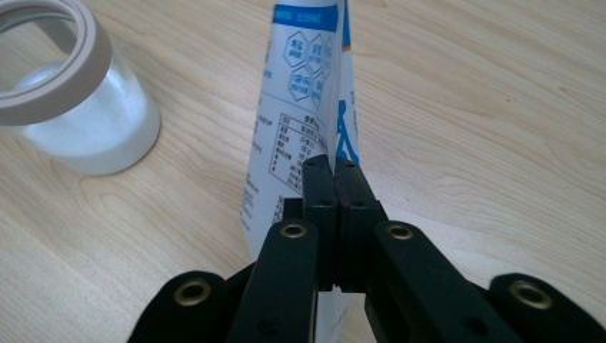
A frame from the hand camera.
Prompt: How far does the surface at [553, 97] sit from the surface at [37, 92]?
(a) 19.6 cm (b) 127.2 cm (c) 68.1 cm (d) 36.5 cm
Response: d

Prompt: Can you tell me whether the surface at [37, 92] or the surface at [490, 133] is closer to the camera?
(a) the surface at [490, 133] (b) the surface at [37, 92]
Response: b

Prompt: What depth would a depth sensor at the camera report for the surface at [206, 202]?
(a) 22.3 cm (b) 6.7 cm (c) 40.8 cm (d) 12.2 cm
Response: a

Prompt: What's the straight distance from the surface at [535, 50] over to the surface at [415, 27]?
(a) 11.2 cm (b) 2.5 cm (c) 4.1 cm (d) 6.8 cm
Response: a

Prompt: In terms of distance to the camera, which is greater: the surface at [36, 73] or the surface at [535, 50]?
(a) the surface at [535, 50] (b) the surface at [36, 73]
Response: a

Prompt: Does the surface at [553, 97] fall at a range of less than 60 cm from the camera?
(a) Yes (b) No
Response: a

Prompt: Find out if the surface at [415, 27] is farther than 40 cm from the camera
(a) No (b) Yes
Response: a

